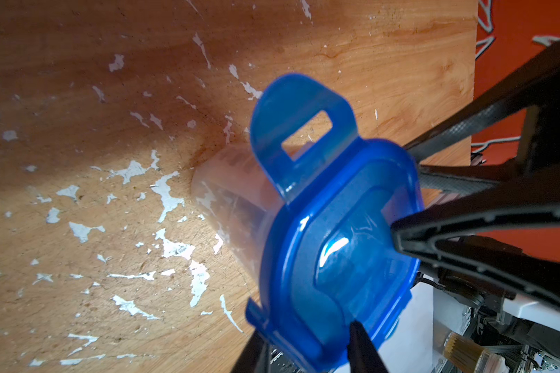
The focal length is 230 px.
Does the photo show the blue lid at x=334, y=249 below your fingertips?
no
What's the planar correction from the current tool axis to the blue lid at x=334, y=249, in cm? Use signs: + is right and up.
(0.9, 3.3)
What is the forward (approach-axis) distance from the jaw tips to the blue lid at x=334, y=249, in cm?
1.0
